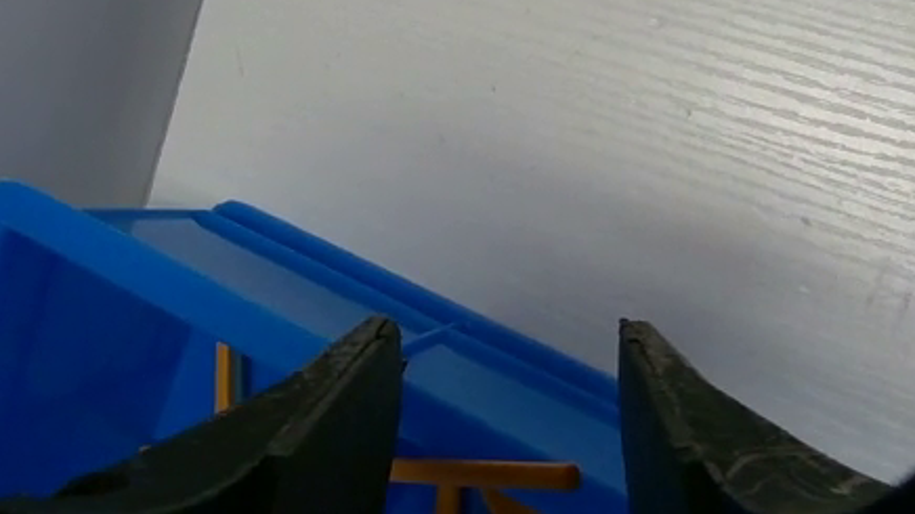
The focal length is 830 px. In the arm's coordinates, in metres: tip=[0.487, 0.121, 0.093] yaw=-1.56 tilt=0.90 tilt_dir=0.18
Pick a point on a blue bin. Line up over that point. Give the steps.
Blue bin: at (76, 326)
Spot straight below the gripper: (582, 303)
Offset right in the image ≈ -0.118 m
Offset up in the image ≈ -0.004 m
Image right, in the arm's axes = (cos(yaw), sin(yaw)) = (cos(-1.56), sin(-1.56)) = (0.011, -1.000)
Image up, in the arm's axes = (-sin(yaw), cos(yaw)) = (1.000, 0.011)
Move = offset right × image right + offset up × image up = -0.118 × (0.011, -1.000) + (-0.004) × (1.000, 0.011) = (-0.005, 0.118) m
New position = tip + move = (0.487, 0.121) + (-0.005, 0.118) = (0.482, 0.239) m
Distance to move = √((-0.005)² + 0.118²) = 0.118 m
Lined up to begin with (within 0.02 m)? 0.118 ≥ 0.02, so no
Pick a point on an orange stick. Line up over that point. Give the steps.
Orange stick: at (557, 477)
Spot straight below the gripper: (582, 303)
Offset right in the image ≈ 0.011 m, ignoring height (the point only appears left of the landing spot because of the viewpoint)
Offset up in the image ≈ -0.023 m
Image right, in the arm's axes = (cos(yaw), sin(yaw)) = (cos(-1.56), sin(-1.56)) = (0.011, -1.000)
Image up, in the arm's axes = (-sin(yaw), cos(yaw)) = (1.000, 0.011)
Move = offset right × image right + offset up × image up = 0.011 × (0.011, -1.000) + (-0.023) × (1.000, 0.011) = (-0.023, -0.011) m
New position = tip + move = (0.487, 0.121) + (-0.023, -0.011) = (0.464, 0.110) m
Distance to move = √((-0.023)² + (-0.011)²) = 0.025 m
Lined up to begin with (within 0.02 m)? 0.025 ≥ 0.02, so no
